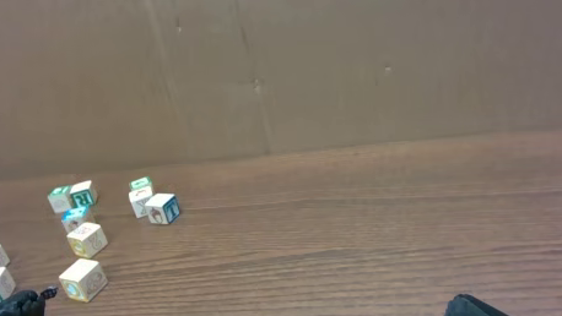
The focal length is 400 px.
Q: Distance from the white-faced cube at (163, 211) to the owl cube at (81, 279)? Give it in inches.
A: The distance separating the owl cube at (81, 279) and the white-faced cube at (163, 211) is roughly 5.4 in.
Q: How much is the width of the owl cube at (81, 279)? Give it in inches.
A: Measured across, the owl cube at (81, 279) comes to 1.7 in.
Q: the depth at the white-faced cube at (163, 211)? Give it in inches.
A: The camera's distance to the white-faced cube at (163, 211) comes out to 20.0 in.
Q: what is distance of the owl cube at (81, 279) to the camera
Give it in inches.
A: From the lens, the owl cube at (81, 279) is about 15.7 in away.
